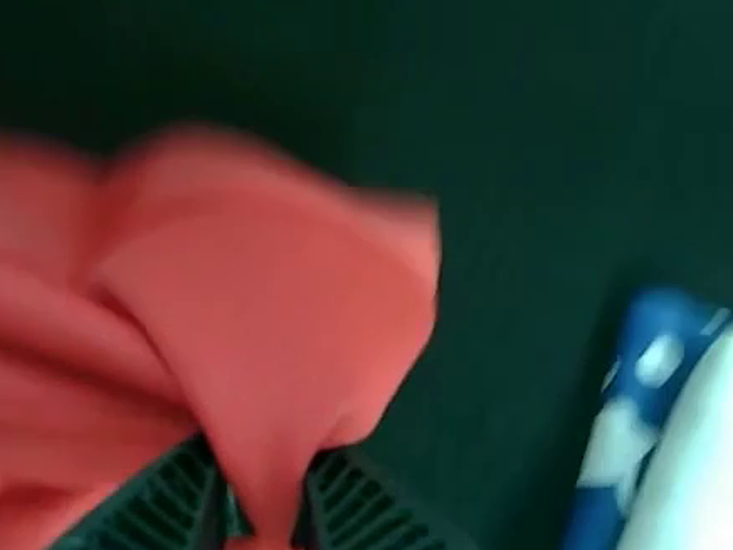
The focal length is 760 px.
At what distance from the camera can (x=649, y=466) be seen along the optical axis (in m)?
0.211

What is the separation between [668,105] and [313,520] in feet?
0.667

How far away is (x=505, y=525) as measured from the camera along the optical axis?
22.2 cm

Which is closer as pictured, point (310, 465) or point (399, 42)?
point (310, 465)

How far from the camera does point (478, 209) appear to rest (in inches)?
9.40

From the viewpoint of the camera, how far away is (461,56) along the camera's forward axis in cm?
24.7

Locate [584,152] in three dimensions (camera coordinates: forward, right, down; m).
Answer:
(0.249, 0.069, -0.039)

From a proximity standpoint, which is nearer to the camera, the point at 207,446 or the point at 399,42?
the point at 207,446

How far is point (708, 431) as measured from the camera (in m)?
0.206

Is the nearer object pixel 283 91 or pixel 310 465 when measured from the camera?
pixel 310 465

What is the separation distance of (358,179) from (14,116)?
0.333ft

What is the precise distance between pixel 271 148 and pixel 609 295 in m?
0.114

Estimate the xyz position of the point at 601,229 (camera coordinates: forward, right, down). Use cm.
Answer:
(24.5, 7.4, -1.4)

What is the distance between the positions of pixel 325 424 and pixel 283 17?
0.152 meters

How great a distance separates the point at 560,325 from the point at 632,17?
4.15 inches

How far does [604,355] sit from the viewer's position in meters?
0.236

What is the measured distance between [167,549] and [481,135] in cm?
17.7

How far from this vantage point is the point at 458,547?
97mm

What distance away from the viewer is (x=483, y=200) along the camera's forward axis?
0.240 meters

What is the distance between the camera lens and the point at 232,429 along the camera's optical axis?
124 mm

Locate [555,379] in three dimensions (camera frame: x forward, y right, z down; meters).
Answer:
(0.233, 0.058, 0.032)
